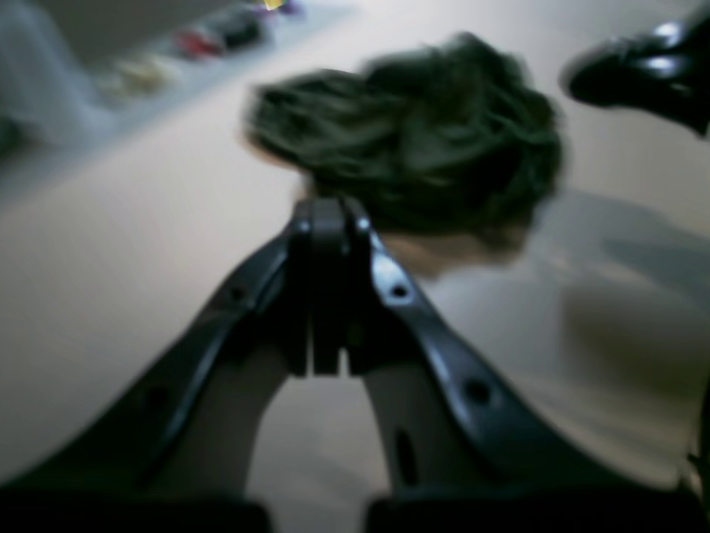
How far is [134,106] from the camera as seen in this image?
0.533m

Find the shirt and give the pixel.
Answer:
(410, 141)

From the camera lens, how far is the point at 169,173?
431 mm

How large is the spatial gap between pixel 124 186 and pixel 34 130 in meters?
0.205

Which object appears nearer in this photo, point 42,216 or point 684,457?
point 684,457

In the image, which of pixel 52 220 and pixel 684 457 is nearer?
pixel 684 457

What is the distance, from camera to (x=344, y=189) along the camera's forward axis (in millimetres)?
374

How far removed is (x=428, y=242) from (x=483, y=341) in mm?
99

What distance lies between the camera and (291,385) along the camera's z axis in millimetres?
264

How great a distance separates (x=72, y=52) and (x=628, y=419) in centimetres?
73.7

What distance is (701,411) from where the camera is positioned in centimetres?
25.2

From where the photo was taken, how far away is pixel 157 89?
0.562 metres

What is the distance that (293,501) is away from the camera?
8.56 inches

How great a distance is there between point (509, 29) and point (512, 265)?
1.569 ft

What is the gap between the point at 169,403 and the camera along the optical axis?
5.9cm

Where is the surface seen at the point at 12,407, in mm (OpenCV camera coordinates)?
(-234, 96, 256)

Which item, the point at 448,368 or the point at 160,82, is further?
the point at 160,82

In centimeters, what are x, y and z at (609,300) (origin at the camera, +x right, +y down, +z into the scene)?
(18.3, 2.4, 30.1)
